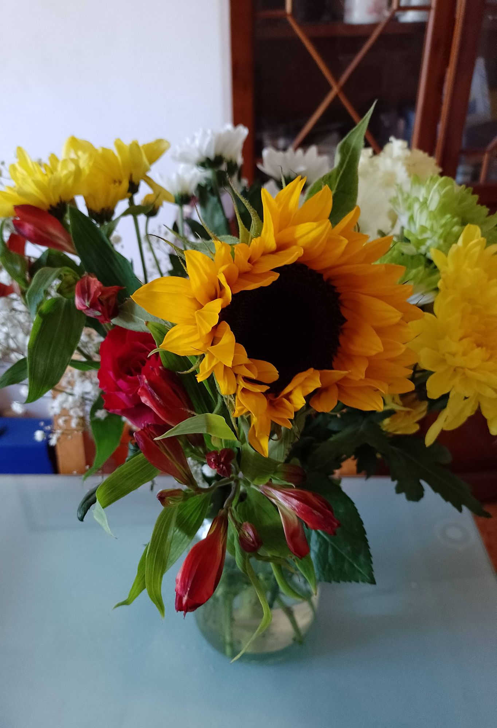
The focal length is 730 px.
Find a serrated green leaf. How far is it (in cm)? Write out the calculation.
Position in the image: (344, 171)
Endpoints: (331, 222), (375, 102)
Apparent size = √((375 - 331)² + (222 - 102)²) = 128 px
True size ≈ 7.0 cm
Distance from the camera = focal length · true size / apparent size = 730 · 7.0 / 128 = 39.9 cm
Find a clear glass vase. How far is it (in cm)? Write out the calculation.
Position in the image: (247, 613)
Endpoints: (194, 614), (314, 611)
Apparent size = √((314 - 194)² + (614 - 611)²) = 120 px
True size ≈ 8.5 cm
Distance from the camera = focal length · true size / apparent size = 730 · 8.5 / 120 = 51.7 cm
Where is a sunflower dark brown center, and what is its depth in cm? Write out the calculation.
Position in the image: (288, 322)
Endpoints: (221, 319), (344, 319)
Apparent size = 344 - 221 = 123 px
True size ≈ 6.2 cm
Distance from the camera = focal length · true size / apparent size = 730 · 6.2 / 123 = 36.8 cm
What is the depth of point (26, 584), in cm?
60.8
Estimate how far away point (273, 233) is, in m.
0.330
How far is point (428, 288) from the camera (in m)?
0.393
